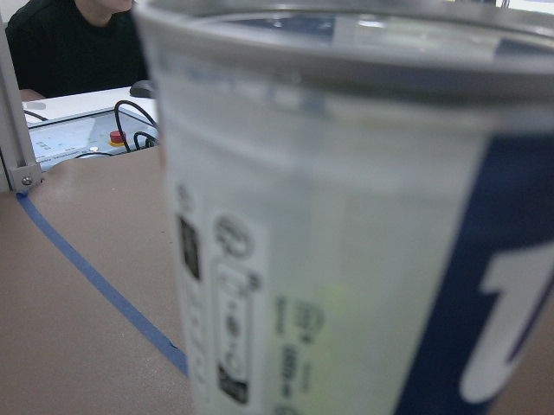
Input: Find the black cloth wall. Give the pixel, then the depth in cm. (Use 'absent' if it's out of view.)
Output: absent
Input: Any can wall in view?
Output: Yes
